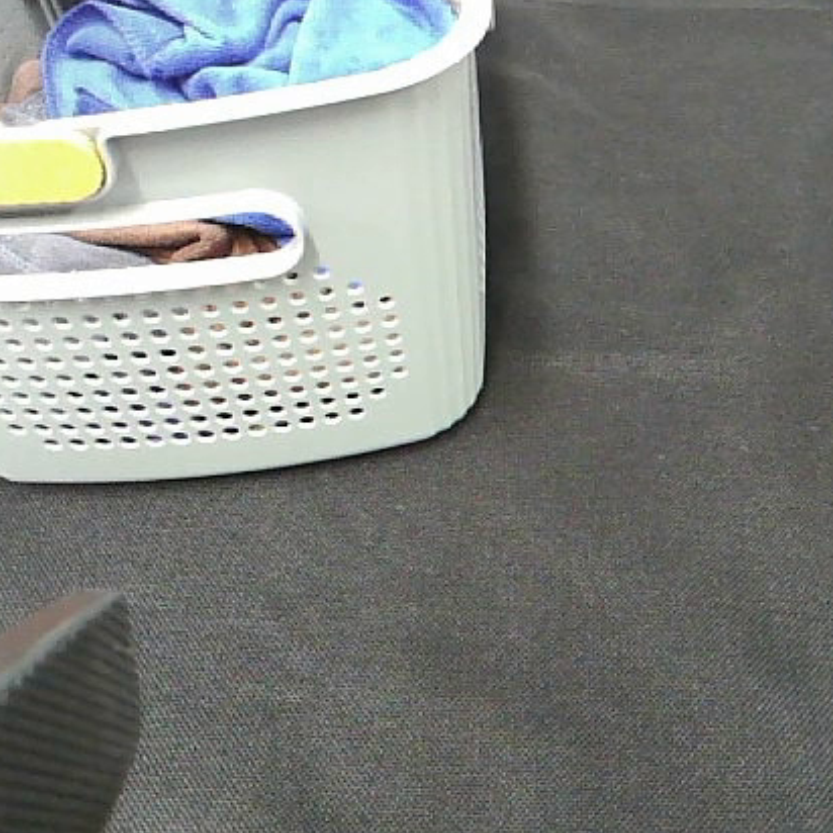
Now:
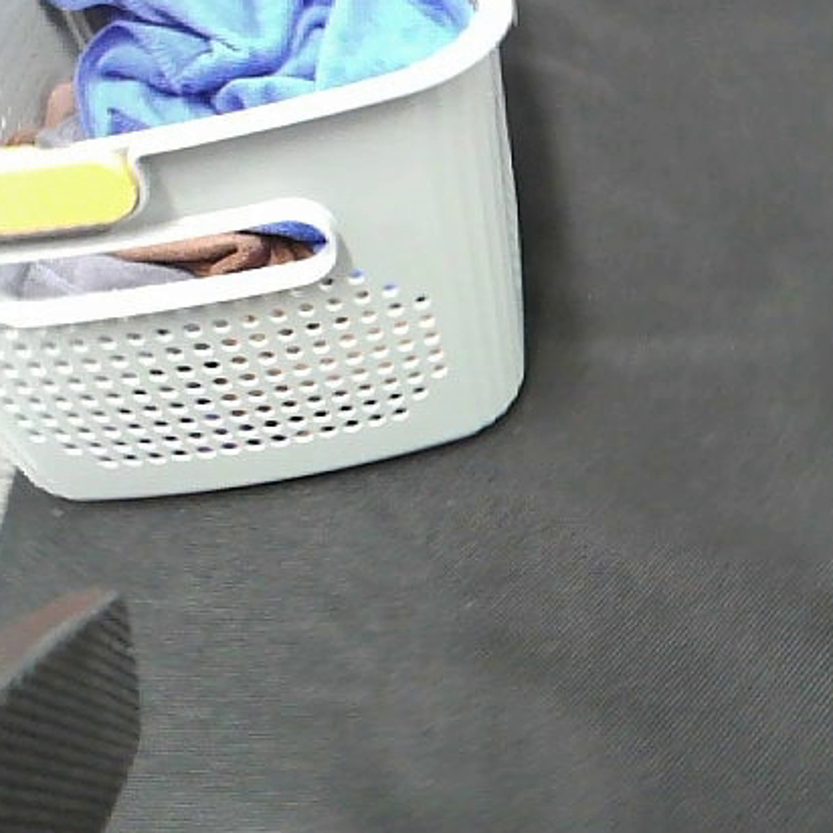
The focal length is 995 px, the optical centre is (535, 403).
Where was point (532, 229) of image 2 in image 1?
[499, 236]
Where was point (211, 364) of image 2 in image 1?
[167, 352]
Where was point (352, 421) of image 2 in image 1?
[308, 418]
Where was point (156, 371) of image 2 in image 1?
[110, 355]
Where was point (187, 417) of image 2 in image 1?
[138, 404]
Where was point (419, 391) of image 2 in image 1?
[378, 391]
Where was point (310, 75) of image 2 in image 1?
[284, 68]
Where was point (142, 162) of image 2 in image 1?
[110, 144]
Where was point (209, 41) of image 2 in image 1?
[182, 27]
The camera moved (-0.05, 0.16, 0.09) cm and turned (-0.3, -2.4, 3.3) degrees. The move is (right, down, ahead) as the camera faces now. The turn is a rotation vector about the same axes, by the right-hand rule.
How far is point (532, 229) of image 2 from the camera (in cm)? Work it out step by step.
Same point in image 1: (499, 236)
Lens distortion: small
With the camera's turn undone = (499, 236) rotated by (0.3, 2.4, -3.3) degrees = (531, 232)
Disparity in y = 232 - 229 = 3 px, too small to triangulate
Depth by eye ≈ 54.1 cm
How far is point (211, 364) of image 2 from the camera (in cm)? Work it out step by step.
Same point in image 1: (167, 352)
Lens distortion: small
With the camera's turn undone = (167, 352) rotated by (0.3, 2.4, -3.3) degrees = (211, 367)
Disparity in y = 367 - 364 = 3 px, too small to triangulate
Depth by eye ≈ 37.6 cm
